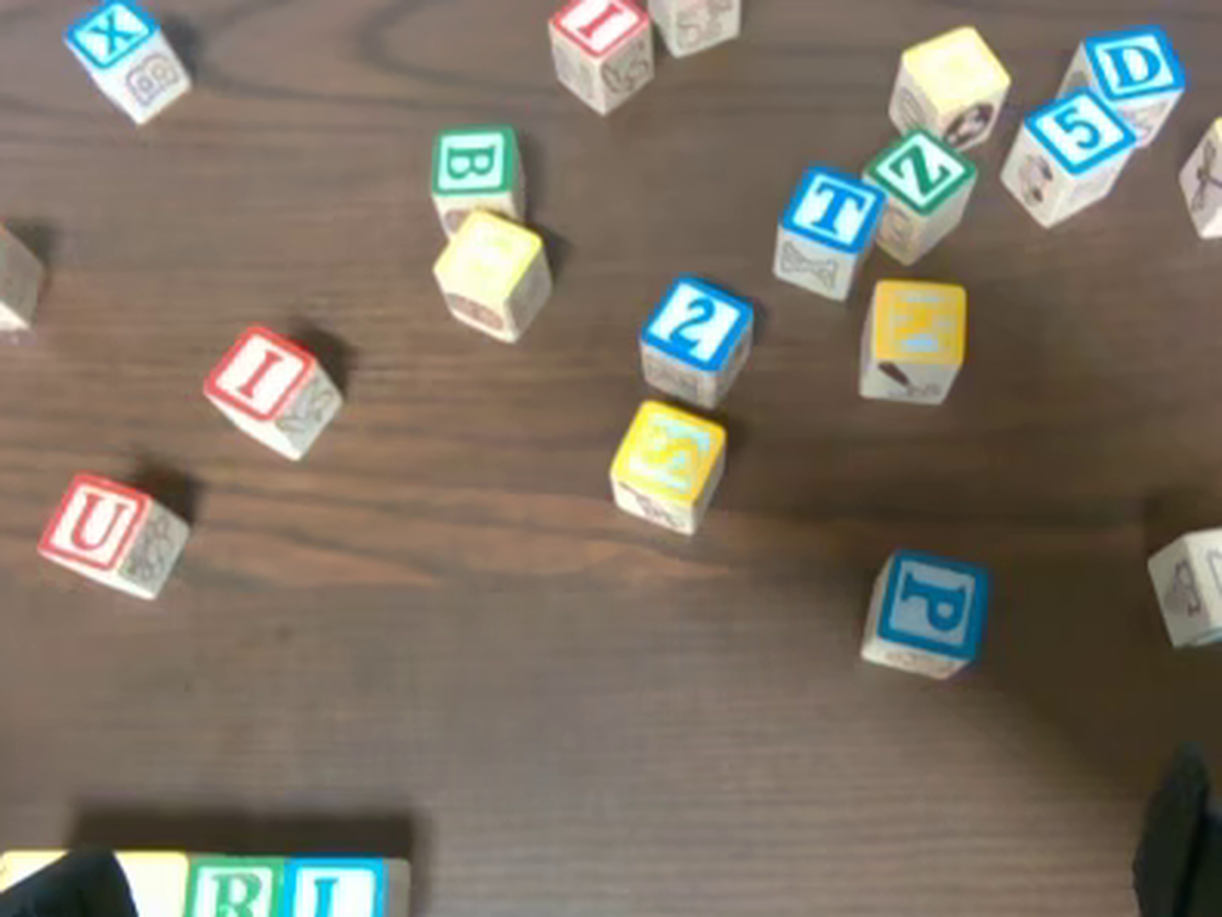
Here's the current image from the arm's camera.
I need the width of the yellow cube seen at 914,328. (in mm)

32 mm

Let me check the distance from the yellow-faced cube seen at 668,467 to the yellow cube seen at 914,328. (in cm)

9.6 cm

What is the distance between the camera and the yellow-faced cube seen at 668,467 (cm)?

32.7 cm

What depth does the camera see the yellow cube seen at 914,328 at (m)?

0.336 m

